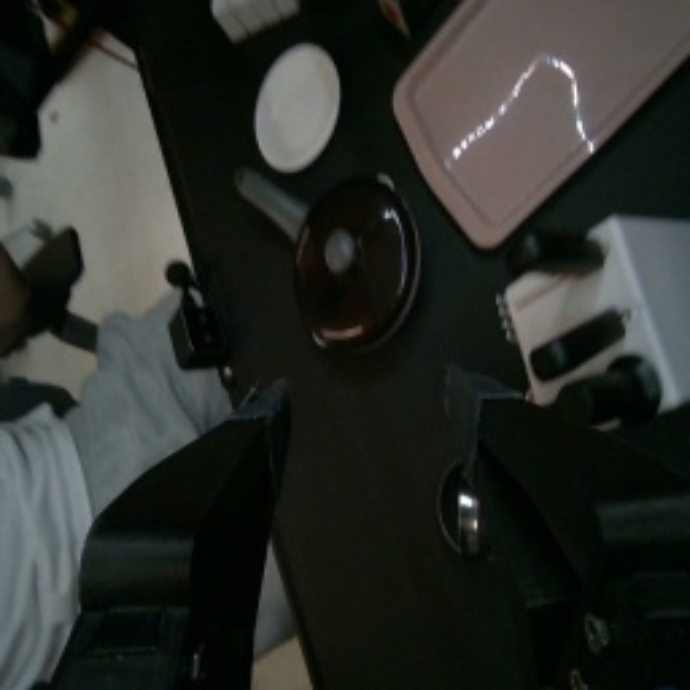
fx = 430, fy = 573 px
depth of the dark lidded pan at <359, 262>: 35.2 cm
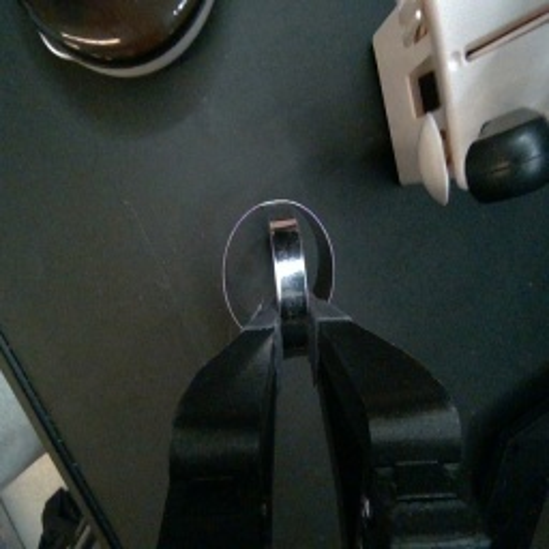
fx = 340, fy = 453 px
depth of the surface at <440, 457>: 7.0 cm
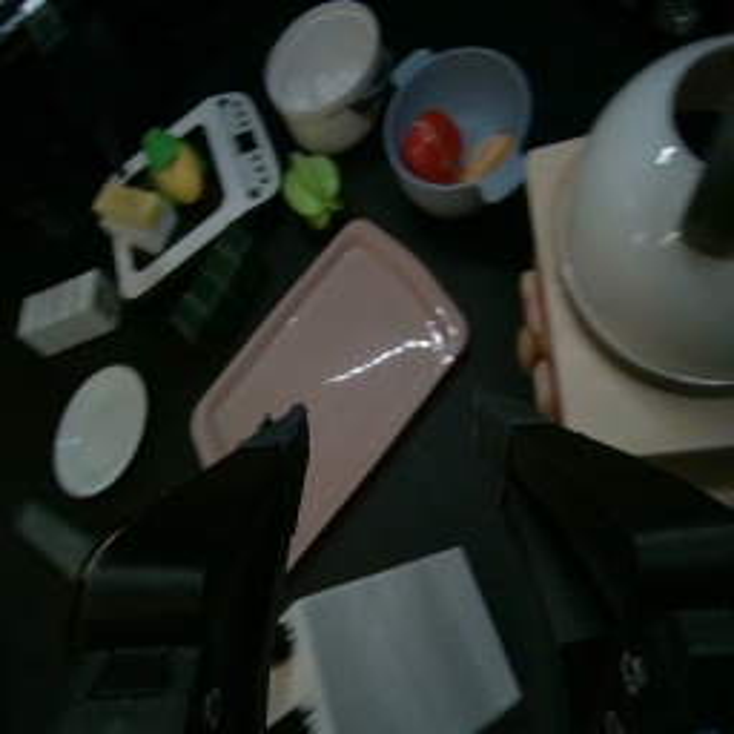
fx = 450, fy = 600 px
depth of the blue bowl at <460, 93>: 43.1 cm
